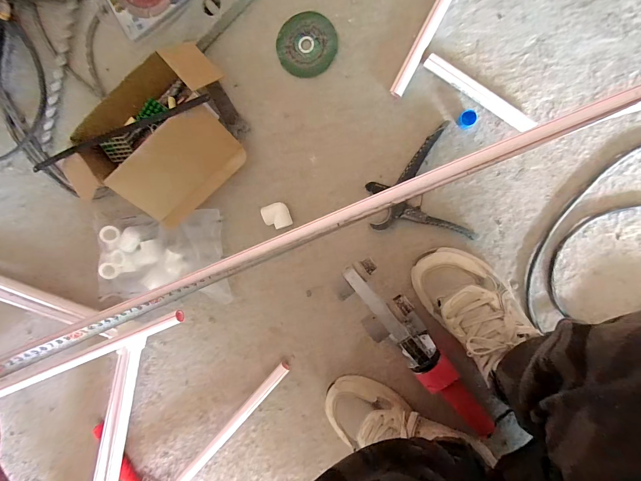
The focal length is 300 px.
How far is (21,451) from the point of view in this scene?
0.605 meters

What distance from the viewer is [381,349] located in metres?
0.525

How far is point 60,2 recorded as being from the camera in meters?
0.495

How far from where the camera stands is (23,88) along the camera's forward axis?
0.528 m

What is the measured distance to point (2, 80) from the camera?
0.504 meters

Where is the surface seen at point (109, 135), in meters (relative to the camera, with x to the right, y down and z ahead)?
(-0.335, -0.167, 0.481)

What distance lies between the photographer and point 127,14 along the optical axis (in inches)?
19.01

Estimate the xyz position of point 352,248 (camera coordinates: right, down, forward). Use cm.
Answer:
(5.4, 1.4, 51.0)

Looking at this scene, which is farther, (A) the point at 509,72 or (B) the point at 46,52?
(B) the point at 46,52

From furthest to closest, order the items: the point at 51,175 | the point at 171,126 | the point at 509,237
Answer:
the point at 51,175 > the point at 509,237 > the point at 171,126

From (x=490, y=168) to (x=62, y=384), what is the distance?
869 millimetres

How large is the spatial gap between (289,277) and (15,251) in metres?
0.523

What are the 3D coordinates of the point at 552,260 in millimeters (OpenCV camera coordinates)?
(361, 32, 471)

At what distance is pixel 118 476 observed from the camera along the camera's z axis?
55.7 cm

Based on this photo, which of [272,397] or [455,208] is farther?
[272,397]

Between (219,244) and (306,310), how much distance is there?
0.186 m

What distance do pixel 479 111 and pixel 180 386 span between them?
68.9cm

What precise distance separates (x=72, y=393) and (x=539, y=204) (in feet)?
2.976

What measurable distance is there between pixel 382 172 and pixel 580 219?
12.21 inches

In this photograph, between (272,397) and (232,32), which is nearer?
(232,32)

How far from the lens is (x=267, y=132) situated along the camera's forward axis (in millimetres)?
493

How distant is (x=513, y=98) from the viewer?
1.483 feet

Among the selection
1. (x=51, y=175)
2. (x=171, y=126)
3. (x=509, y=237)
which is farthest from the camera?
(x=51, y=175)
